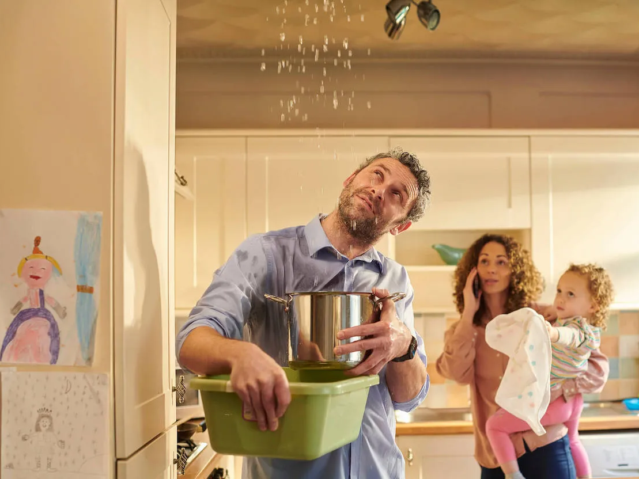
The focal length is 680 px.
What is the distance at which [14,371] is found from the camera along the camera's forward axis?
1207 millimetres

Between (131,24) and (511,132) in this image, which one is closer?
(131,24)

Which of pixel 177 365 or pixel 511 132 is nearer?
pixel 177 365

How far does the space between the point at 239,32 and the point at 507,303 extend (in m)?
1.82

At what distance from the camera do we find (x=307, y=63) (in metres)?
3.65

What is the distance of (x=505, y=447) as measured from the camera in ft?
8.04

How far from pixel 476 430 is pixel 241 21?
6.87ft

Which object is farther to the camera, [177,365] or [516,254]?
[516,254]

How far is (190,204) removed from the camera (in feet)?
11.2

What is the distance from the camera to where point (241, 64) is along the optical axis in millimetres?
3737

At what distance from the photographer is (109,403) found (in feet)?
3.92

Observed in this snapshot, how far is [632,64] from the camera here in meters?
3.81

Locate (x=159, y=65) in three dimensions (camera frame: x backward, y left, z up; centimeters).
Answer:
(-155, 36, 39)

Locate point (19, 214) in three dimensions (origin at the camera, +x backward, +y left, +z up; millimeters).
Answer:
(-1208, 524, 44)

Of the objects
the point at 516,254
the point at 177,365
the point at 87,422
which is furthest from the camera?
the point at 516,254

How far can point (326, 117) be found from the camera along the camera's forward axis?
3.68 metres

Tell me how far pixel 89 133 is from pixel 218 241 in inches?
86.5

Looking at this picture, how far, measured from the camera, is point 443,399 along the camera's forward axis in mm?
3675

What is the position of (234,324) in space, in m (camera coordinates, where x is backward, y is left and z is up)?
(-1.34, 0.17, -0.17)

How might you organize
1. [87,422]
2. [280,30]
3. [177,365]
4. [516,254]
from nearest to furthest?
[87,422] < [177,365] < [516,254] < [280,30]

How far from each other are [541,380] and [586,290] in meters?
0.66

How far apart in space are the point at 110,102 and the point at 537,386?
161cm

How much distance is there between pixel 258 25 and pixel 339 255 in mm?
1984
